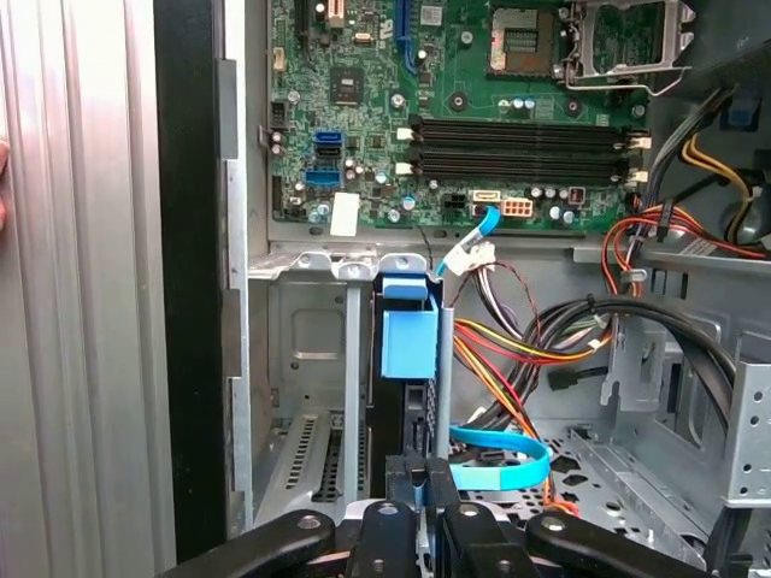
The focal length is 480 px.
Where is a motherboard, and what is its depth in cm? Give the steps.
Position in the image: (431, 108)
Endpoints: (270, 116), (645, 116)
Apparent size = 645 - 270 = 375 px
True size ≈ 24.1 cm
Distance = focal length × true size / apparent size = 480 × 24.1 / 375 = 30.8 cm
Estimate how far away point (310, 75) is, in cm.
29.7
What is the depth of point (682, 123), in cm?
31.8
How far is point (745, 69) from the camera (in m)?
0.26
